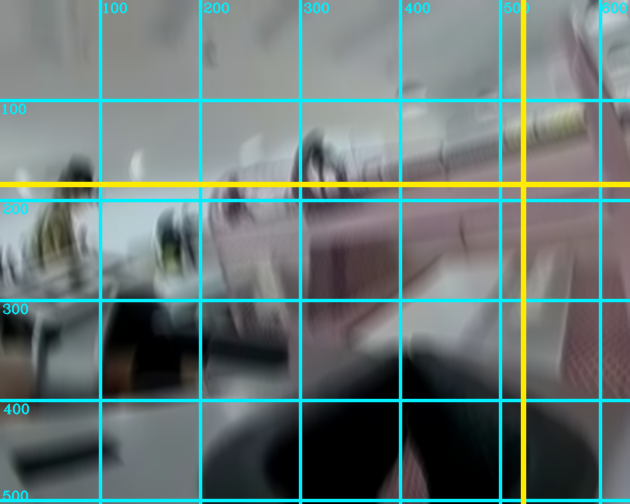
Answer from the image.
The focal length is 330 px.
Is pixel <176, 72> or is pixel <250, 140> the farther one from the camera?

pixel <250, 140>

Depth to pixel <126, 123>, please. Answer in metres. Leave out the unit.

4.26

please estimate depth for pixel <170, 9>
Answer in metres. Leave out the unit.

3.26

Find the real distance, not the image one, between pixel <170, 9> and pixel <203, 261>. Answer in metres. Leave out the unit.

3.04

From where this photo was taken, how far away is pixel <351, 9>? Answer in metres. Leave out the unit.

3.77

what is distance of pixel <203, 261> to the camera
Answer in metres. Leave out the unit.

2.57

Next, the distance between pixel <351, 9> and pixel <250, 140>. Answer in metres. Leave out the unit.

2.49

